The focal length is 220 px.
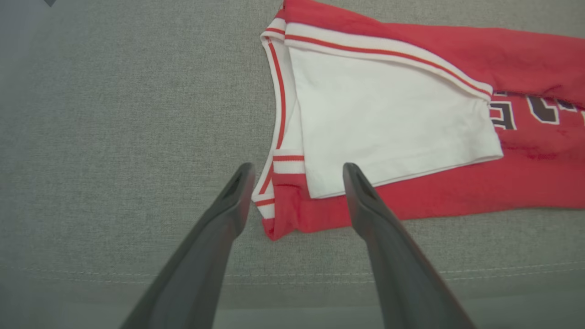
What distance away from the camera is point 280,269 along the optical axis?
158 millimetres

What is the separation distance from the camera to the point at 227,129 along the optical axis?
6.79 inches

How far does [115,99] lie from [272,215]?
0.163 metres

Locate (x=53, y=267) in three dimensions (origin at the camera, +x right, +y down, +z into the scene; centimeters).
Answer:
(-17.5, 8.1, 15.1)

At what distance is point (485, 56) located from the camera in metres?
0.170

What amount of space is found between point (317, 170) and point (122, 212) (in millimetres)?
145

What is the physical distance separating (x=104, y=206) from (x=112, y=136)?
54 millimetres

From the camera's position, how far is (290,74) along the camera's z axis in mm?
185

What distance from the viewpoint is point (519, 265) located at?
162mm

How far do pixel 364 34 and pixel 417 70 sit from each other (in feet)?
0.160

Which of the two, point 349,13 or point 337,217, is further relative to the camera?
point 349,13

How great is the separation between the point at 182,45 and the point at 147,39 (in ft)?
0.122

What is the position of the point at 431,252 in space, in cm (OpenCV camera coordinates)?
(10.3, 7.0, 16.1)

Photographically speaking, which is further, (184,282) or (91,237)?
(91,237)

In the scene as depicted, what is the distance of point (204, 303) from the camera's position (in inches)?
2.49

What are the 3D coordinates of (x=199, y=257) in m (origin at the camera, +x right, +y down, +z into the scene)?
(-0.027, 0.030, 0.064)

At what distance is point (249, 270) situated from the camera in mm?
157

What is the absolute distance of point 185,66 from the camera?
19.0 centimetres

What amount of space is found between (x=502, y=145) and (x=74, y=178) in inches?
12.71

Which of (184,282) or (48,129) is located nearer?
(184,282)

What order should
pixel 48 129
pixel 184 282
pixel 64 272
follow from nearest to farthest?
pixel 184 282 < pixel 64 272 < pixel 48 129

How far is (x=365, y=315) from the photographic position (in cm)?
15.4

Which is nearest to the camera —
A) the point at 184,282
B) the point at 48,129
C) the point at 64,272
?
the point at 184,282
